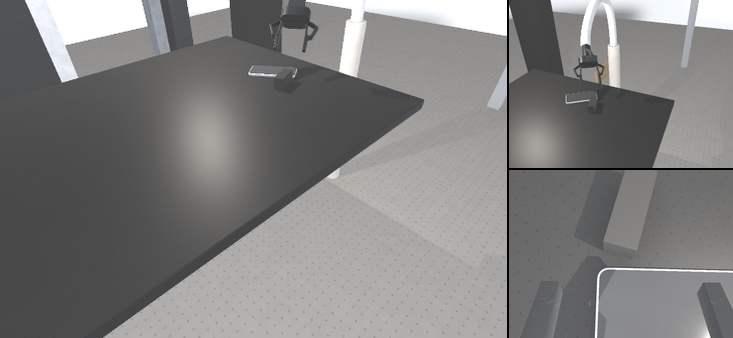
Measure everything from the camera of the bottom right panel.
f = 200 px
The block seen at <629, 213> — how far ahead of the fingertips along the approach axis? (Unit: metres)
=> 0.080 metres
